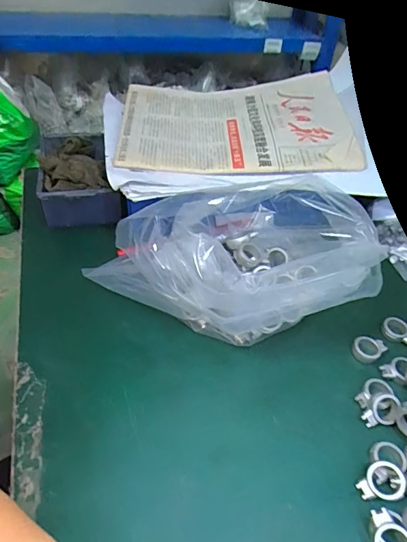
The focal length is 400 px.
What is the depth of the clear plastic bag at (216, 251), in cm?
39.5
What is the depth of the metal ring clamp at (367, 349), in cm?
39.2
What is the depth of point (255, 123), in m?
0.46
